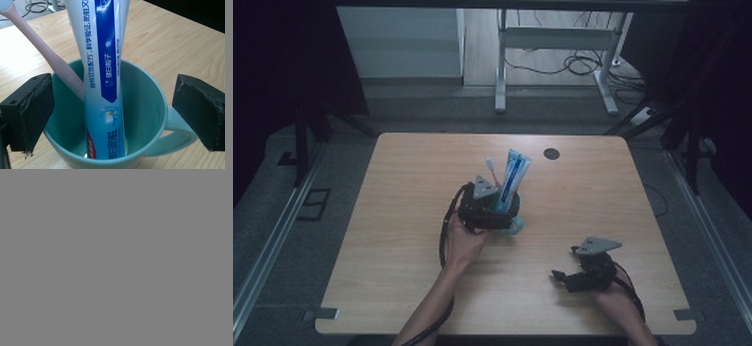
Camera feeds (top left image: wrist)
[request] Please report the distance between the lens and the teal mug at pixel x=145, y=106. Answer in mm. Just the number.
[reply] 134
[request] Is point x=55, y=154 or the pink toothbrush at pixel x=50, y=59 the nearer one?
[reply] pink toothbrush at pixel x=50, y=59
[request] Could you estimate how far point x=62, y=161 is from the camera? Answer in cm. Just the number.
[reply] 16.6
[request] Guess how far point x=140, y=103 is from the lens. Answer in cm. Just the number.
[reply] 13.8
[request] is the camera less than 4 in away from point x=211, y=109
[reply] Yes.
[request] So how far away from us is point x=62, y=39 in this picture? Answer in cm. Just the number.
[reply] 31.4
